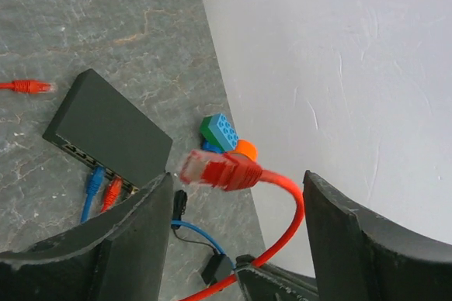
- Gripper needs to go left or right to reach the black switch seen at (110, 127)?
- left
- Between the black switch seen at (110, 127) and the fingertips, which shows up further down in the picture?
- the fingertips
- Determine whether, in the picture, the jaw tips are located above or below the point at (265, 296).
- above
